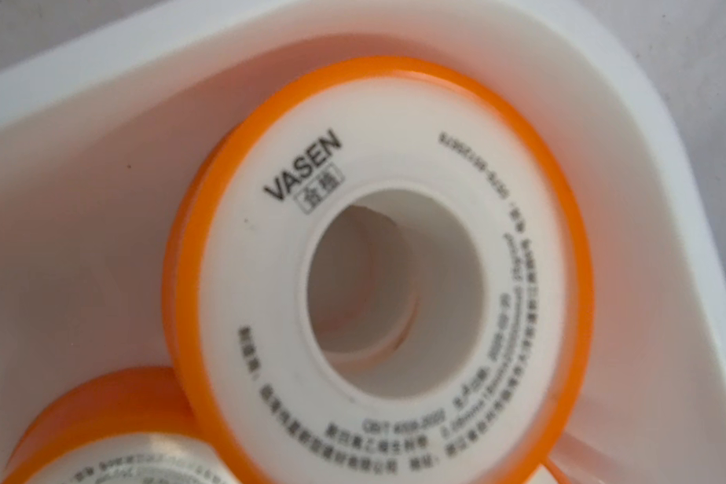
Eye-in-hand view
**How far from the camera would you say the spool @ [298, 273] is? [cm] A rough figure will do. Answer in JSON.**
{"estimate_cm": 8}

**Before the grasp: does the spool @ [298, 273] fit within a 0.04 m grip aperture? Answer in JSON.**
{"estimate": false}

